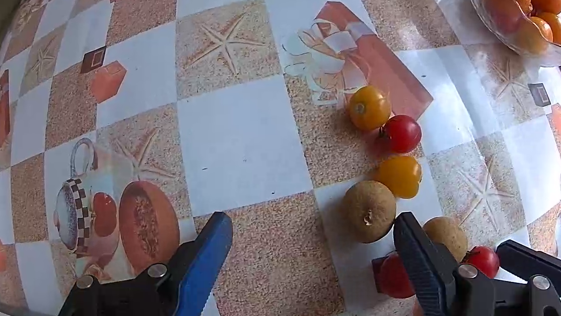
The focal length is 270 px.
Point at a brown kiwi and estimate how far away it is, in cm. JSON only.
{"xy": [370, 202], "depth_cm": 11.3}
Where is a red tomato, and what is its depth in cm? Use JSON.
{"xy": [402, 130], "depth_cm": 12.7}
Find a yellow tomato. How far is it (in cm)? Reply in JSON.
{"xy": [402, 174], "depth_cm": 12.0}
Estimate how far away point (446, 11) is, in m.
0.17
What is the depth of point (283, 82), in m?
0.15
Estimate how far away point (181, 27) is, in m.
0.16
